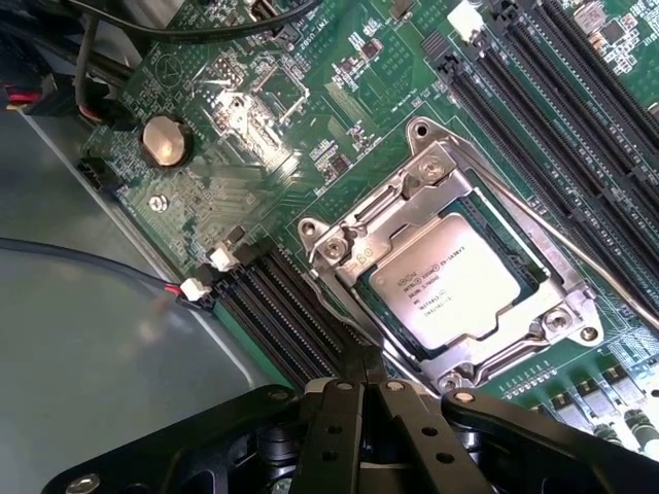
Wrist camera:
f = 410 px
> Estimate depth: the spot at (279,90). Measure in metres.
0.154 metres
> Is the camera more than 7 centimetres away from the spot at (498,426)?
yes
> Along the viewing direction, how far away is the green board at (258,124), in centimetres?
16.0 centimetres
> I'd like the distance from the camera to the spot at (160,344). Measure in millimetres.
159 millimetres
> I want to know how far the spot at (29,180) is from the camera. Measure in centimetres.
15.9 centimetres
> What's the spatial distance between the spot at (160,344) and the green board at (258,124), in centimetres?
9.5 centimetres
